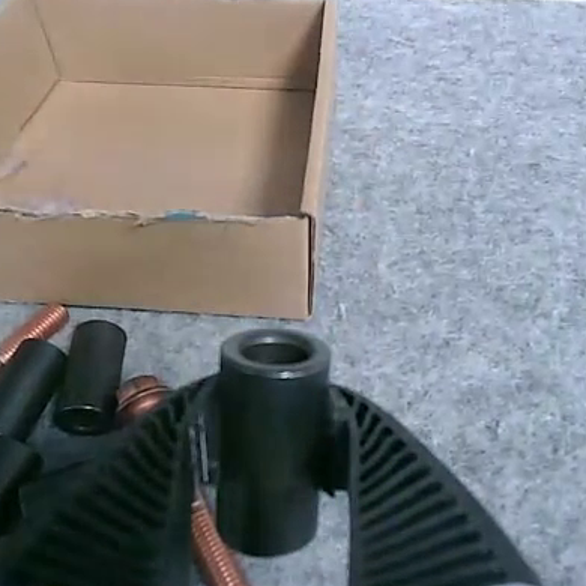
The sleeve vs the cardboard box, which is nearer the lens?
The sleeve.
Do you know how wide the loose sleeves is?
17 millimeters.
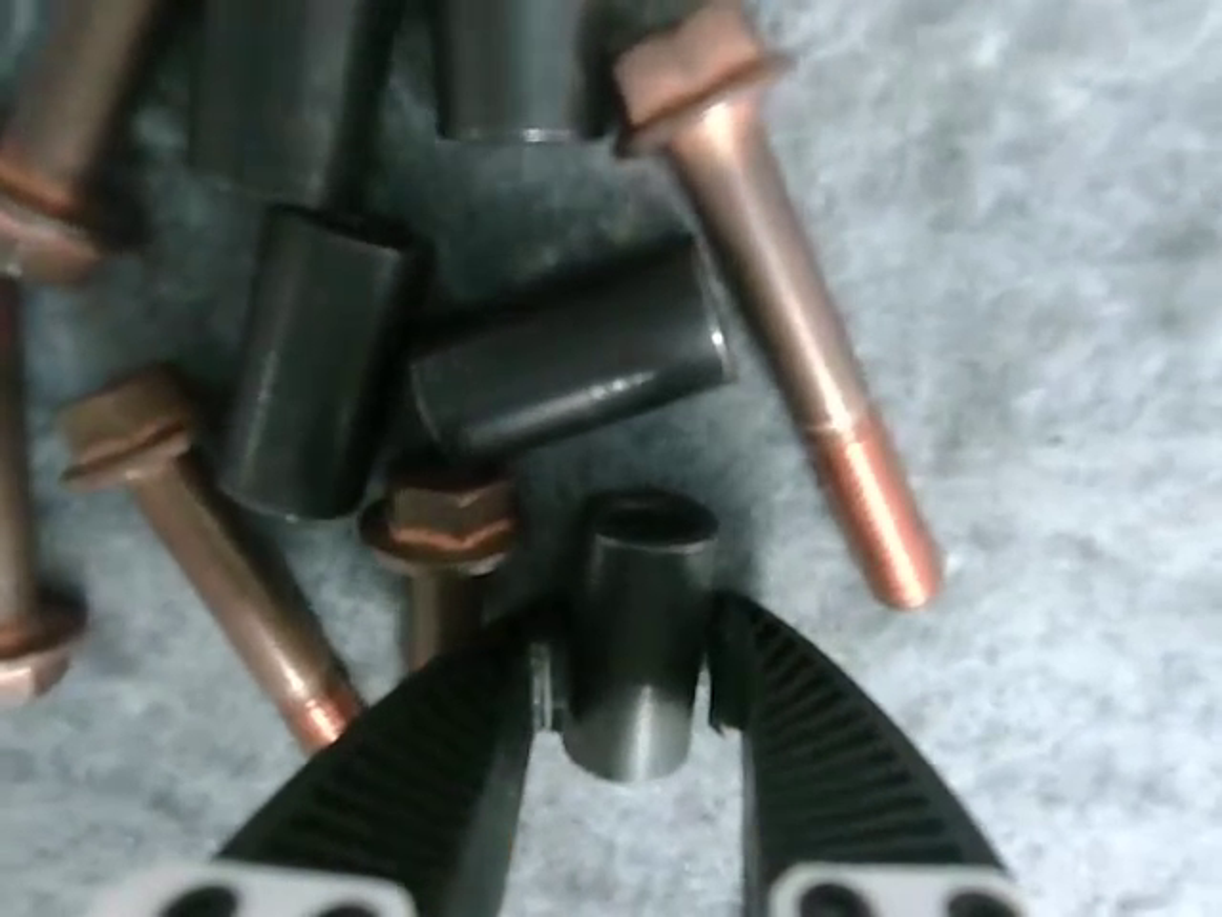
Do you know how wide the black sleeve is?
21 millimeters.
